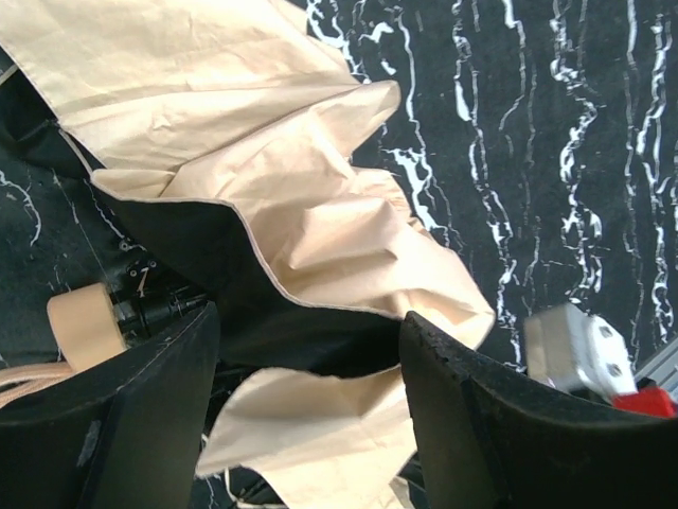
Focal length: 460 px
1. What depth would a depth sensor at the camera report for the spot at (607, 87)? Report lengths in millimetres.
390
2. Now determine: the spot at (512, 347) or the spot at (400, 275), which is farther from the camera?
spot at (512, 347)
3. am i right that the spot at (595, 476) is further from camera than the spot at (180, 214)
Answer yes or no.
No
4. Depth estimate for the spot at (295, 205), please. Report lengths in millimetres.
178
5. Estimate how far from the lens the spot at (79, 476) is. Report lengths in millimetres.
59
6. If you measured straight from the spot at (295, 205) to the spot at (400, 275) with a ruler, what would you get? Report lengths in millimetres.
50
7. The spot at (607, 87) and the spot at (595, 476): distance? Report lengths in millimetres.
423
